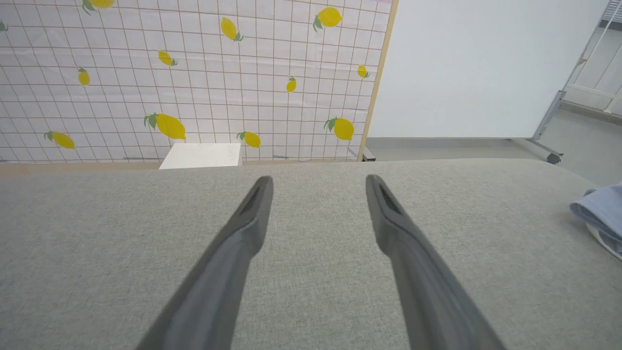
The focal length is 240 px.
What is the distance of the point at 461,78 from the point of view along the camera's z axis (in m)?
1.07

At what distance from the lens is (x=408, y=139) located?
1.22 m

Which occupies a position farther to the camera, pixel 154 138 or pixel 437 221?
pixel 154 138

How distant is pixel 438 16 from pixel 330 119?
0.59 metres

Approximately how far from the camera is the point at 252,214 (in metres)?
0.08

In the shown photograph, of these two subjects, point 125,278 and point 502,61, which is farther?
point 502,61

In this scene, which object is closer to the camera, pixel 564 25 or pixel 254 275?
pixel 254 275

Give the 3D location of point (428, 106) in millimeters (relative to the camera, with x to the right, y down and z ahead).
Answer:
(566, -283, 1122)

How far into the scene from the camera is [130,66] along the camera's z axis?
654 millimetres

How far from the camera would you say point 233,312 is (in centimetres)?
6.5

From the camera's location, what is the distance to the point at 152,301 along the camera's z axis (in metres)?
0.17

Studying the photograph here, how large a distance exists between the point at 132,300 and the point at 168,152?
760mm

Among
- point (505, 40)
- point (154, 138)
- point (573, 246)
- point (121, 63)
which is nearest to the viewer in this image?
point (573, 246)

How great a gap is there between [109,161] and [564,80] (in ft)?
7.01

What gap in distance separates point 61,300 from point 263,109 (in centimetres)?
69.9

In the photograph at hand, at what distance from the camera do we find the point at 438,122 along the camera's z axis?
1187mm

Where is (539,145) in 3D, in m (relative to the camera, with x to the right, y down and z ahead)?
(1.329, -0.117, 1.321)

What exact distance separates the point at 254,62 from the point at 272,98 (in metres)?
0.12

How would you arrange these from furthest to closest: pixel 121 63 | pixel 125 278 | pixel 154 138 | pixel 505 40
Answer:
pixel 505 40, pixel 154 138, pixel 121 63, pixel 125 278

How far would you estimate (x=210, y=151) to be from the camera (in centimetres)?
79.1

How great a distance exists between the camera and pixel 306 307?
0.586 feet

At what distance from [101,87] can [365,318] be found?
88.8 cm

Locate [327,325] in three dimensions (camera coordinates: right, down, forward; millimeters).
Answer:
(12, 117, 169)
